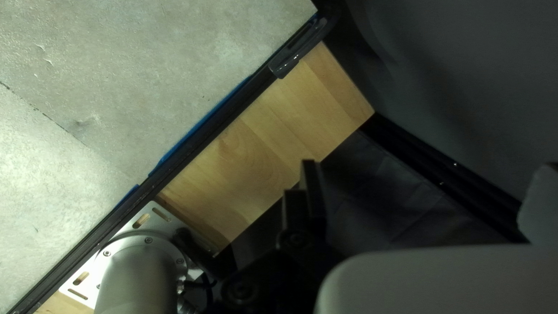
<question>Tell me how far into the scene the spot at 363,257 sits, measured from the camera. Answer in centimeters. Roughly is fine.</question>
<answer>8</answer>
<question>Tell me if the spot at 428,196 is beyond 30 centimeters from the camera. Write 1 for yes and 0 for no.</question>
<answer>1</answer>
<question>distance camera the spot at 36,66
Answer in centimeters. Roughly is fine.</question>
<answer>39</answer>
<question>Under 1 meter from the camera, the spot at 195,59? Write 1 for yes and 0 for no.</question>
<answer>1</answer>
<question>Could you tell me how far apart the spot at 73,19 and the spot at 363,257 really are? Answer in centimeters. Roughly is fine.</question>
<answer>41</answer>
